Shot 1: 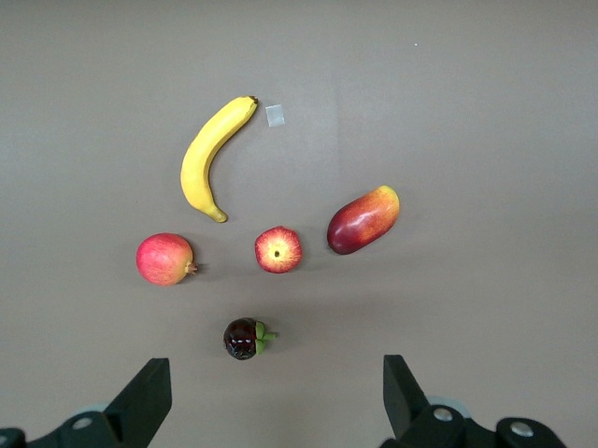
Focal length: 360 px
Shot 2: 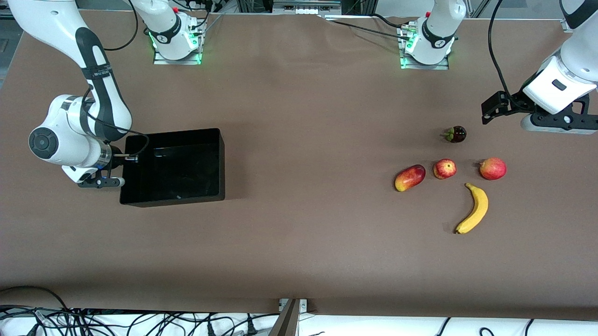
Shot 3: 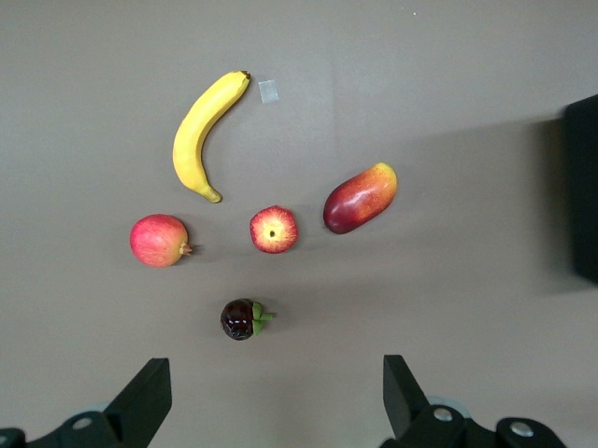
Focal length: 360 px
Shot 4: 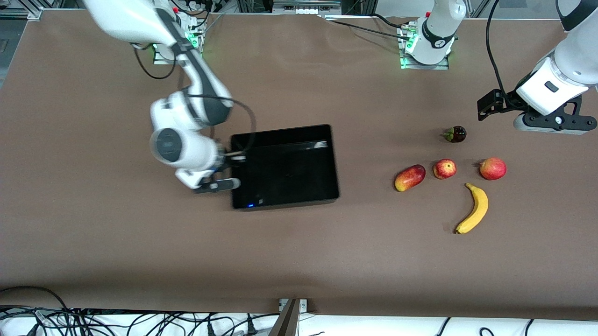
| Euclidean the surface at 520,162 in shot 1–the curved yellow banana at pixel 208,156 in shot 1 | 46 centimetres |
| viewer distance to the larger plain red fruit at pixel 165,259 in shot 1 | 51 centimetres |
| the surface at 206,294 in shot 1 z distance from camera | 58 centimetres |
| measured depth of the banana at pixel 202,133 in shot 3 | 51 centimetres |
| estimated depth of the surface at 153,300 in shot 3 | 58 centimetres |
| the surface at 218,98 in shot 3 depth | 49 centimetres |
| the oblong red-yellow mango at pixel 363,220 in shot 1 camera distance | 50 centimetres |
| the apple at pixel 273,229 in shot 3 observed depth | 50 centimetres |
